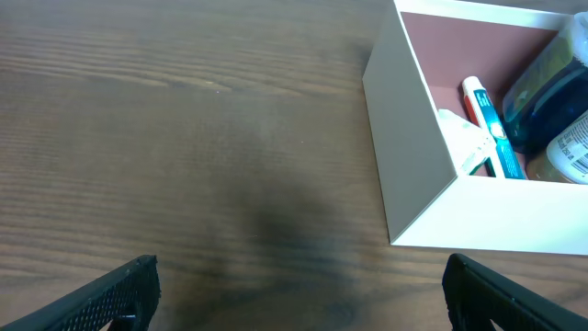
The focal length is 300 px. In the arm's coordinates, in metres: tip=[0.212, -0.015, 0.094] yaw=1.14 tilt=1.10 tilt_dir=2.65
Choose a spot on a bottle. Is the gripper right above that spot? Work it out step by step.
Bottle: pixel (560, 165)
Going straight down, the gripper lands at: (273, 326)
Gap right in the image ≈ 0.223 m
Gap up in the image ≈ 0.113 m
Image right, in the arm's axes = (cos(yaw), sin(yaw)) = (cos(1.14), sin(1.14)) = (0.418, 0.909)
Image up, in the arm's axes = (-sin(yaw), cos(yaw)) = (-0.909, 0.418)
Move = gap right × image right + gap up × image up = 0.223 × (0.418, 0.909) + 0.113 × (-0.909, 0.418) = (-0.010, 0.250) m
Target = tip + move = (0.212, -0.015) + (-0.010, 0.250) = (0.202, 0.235) m
Length of the move = √((-0.010)² + 0.250²) = 0.250 m
Lined up (within 0.02 m)? 0.250 ≥ 0.02, so no
